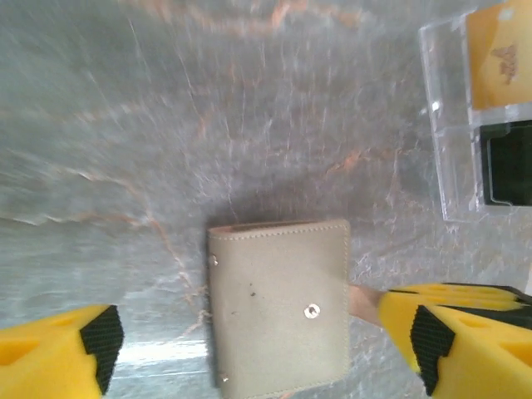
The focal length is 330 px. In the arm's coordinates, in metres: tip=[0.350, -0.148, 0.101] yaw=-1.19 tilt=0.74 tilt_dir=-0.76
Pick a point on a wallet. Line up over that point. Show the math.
Wallet: pixel (278, 309)
Spot straight below the gripper: (152, 248)
Gap right in the image ≈ 0.061 m
Gap up in the image ≈ -0.043 m
Image right, in the arm's axes = (cos(yaw), sin(yaw)) = (cos(-1.19), sin(-1.19)) = (0.372, -0.928)
Image up, in the arm's axes = (-sin(yaw), cos(yaw)) = (0.928, 0.372)
Move = gap right · image right + gap up · image up = 0.061 · (0.372, -0.928) + (-0.043) · (0.928, 0.372) = (-0.017, -0.073) m
New position = tip + move = (0.350, -0.148) + (-0.017, -0.073) = (0.333, -0.221) m
Distance to move = √((-0.017)² + (-0.073)²) = 0.075 m
Lined up before moving (within 0.02 m)? 0.075 ≥ 0.02, so no
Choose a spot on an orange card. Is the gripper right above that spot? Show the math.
Orange card: pixel (499, 50)
Spot straight below the gripper: (152, 248)
Gap right in the image ≈ 0.290 m
Gap up in the image ≈ 0.126 m
Image right, in the arm's axes = (cos(yaw), sin(yaw)) = (cos(-1.19), sin(-1.19)) = (0.372, -0.928)
Image up, in the arm's axes = (-sin(yaw), cos(yaw)) = (0.928, 0.372)
Move = gap right · image right + gap up · image up = 0.290 · (0.372, -0.928) + 0.126 · (0.928, 0.372) = (0.225, -0.222) m
New position = tip + move = (0.350, -0.148) + (0.225, -0.222) = (0.575, -0.370) m
Distance to move = √(0.225² + (-0.222)²) = 0.316 m
Lined up (within 0.02 m)? 0.316 ≥ 0.02, so no
